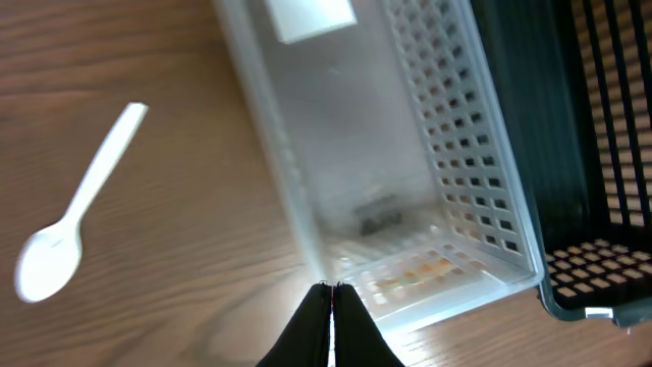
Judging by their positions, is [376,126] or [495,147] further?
[376,126]

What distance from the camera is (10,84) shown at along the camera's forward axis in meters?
0.24

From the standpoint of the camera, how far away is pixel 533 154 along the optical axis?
0.28 metres

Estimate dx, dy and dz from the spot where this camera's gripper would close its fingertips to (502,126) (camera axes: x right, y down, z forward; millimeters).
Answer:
(96, -65, 85)

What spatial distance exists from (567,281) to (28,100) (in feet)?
1.34

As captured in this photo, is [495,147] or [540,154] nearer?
[495,147]

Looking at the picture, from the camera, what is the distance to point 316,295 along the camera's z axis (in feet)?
0.27

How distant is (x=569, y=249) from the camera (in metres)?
0.27

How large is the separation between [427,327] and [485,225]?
11.0 cm

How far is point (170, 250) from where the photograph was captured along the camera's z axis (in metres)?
0.26

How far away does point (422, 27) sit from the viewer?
219 mm

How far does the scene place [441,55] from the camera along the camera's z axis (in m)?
0.21

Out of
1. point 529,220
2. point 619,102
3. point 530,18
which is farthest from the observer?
point 530,18

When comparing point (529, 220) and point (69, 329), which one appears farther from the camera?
point (69, 329)

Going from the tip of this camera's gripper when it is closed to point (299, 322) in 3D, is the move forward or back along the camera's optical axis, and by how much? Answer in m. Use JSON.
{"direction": "back", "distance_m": 0.026}

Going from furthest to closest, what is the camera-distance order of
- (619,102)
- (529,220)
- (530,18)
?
(530,18), (619,102), (529,220)

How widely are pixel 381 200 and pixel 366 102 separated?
0.08 m

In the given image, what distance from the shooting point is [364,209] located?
0.879ft

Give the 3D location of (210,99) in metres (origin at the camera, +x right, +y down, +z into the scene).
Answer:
(-0.091, -0.065, 0.254)

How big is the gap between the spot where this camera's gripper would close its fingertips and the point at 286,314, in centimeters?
18.8

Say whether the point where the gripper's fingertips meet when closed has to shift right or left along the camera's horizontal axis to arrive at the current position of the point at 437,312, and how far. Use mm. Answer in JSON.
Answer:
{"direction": "right", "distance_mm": 63}

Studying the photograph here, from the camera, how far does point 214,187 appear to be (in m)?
0.26

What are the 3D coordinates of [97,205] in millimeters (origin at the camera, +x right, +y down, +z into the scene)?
(-175, 16, 248)

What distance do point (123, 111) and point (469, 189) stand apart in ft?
0.85

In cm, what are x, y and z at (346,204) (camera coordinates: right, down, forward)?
(1.4, 1.6, 26.6)

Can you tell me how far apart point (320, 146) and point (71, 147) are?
0.19 meters

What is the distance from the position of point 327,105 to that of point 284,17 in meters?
0.07
